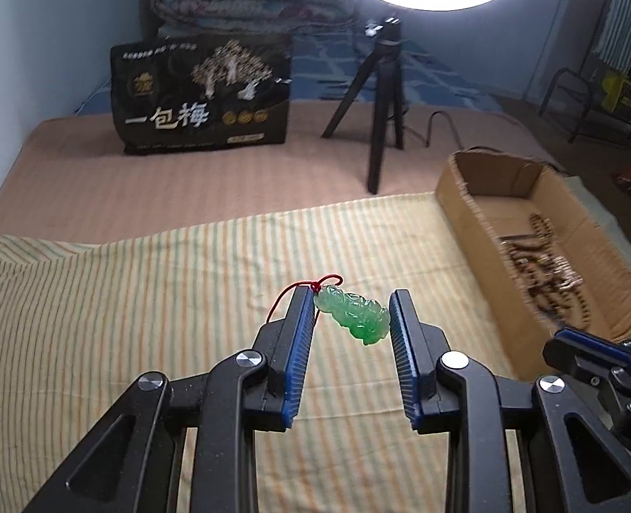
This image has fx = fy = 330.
- How far is point 250,46 to point 341,301? I need it in cm. No need to be exact. Use a full sentence.
- The distance of point 250,46 from point 341,301 is about 34 cm.
- Which is farther away in this picture, point 341,301 or point 250,46? Use a full sentence.
- Depth comparison of point 341,301 and point 250,46: the farther is point 250,46.
- Checking: how far is point 548,273 from my camera right now? I need it in cm. No need to be exact. Use a full sentence.
- The z-distance from the camera to point 548,273 is 30 cm.
- Depth of point 496,29 from the viewer? I need it in cm. No need to be exact. Use a full sentence.
- Measured from the camera, point 496,29 is 133 cm away.
